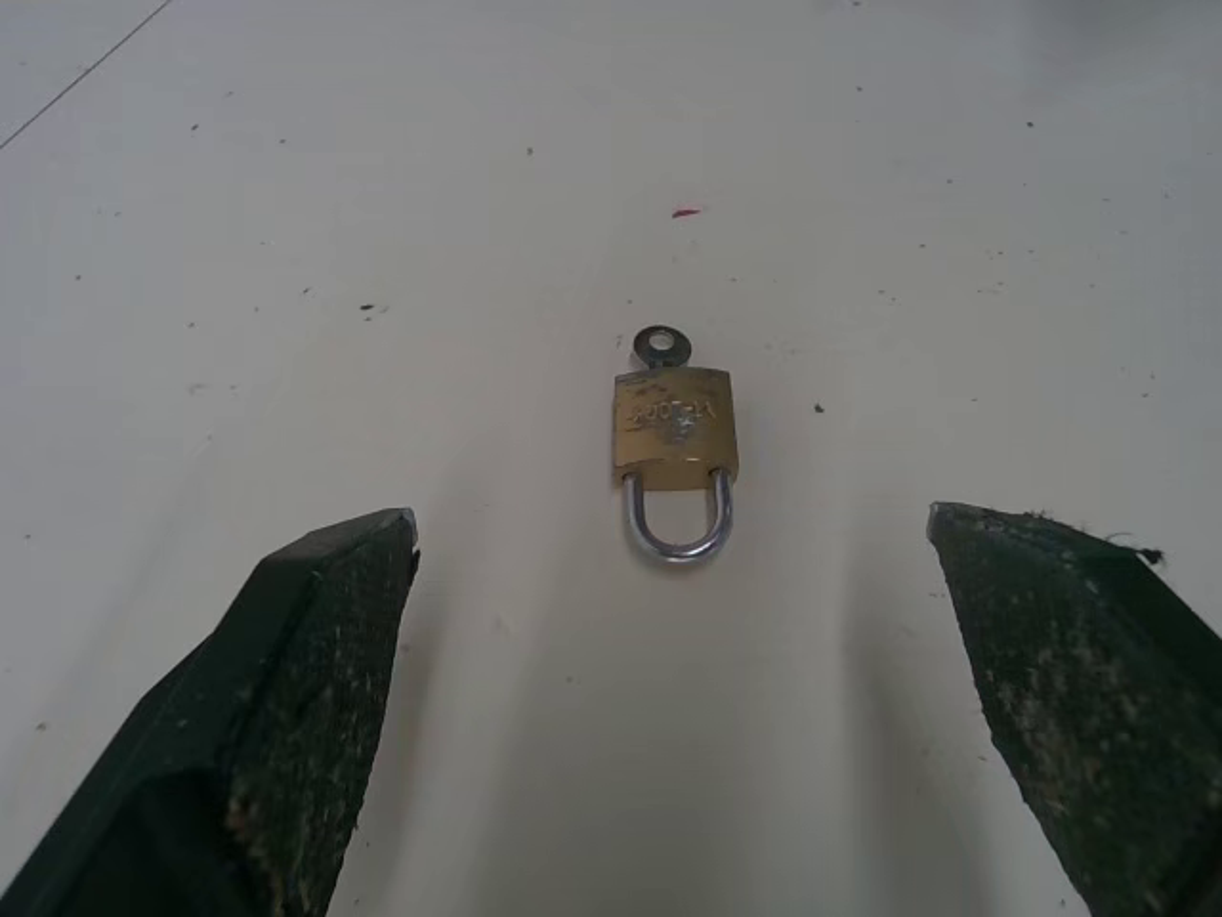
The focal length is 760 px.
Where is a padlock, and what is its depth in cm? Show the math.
Pixel: (676, 444)
Endpoints: (613, 444), (736, 444)
Size in the image = 736 − 613 = 123 px
Real size ≈ 2.3 cm
Depth = focal length × real size ÷ size in the image = 760 × 2.3 ÷ 123 = 14.2 cm
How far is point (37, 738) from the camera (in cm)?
13.2
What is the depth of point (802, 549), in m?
0.139
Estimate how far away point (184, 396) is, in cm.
17.3
